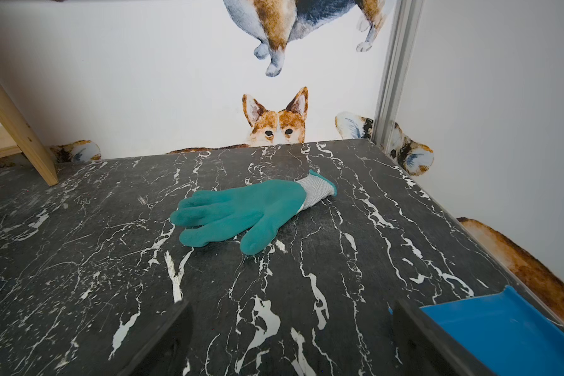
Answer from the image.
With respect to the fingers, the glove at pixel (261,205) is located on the left.
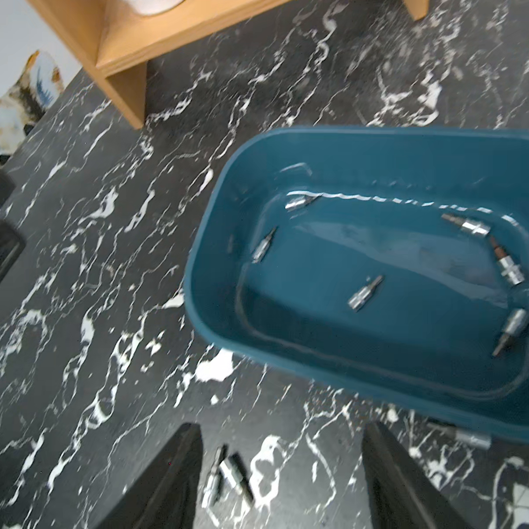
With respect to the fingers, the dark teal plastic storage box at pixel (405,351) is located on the right.
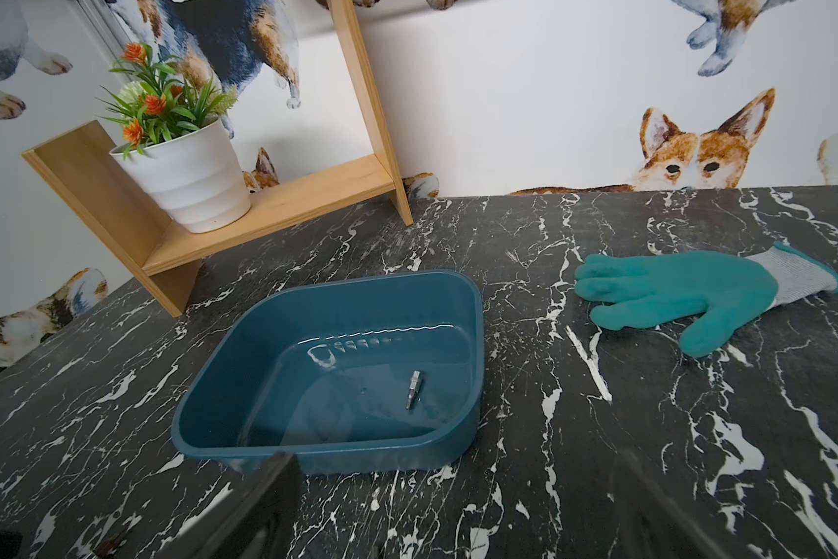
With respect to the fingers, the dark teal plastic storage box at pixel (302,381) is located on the left.
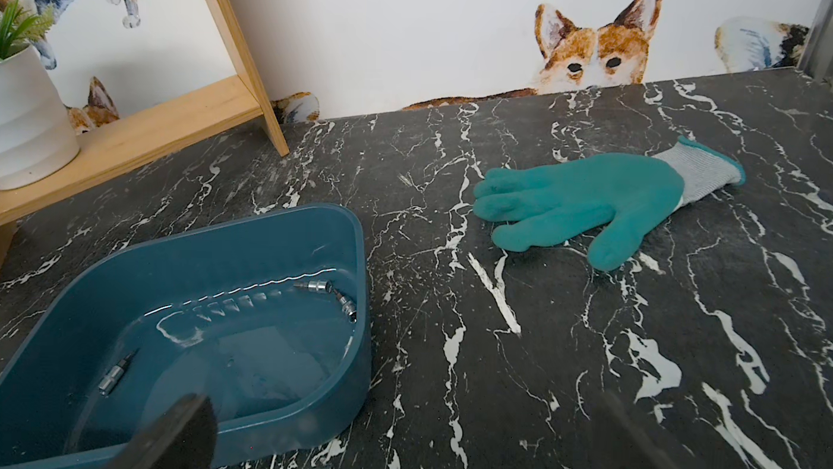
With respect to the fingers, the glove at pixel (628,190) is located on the right.
